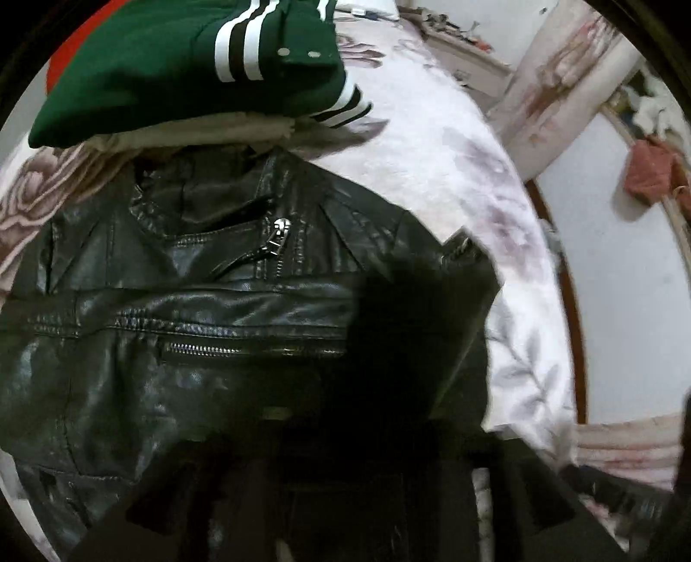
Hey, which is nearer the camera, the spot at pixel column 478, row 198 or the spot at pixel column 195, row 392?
The spot at pixel column 195, row 392.
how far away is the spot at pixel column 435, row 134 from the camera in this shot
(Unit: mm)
About 276 mm.
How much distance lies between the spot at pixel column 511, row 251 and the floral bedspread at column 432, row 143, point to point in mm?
About 155 mm.
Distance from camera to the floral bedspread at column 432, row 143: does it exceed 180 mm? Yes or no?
Yes.
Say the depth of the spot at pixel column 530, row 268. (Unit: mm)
About 246 mm.
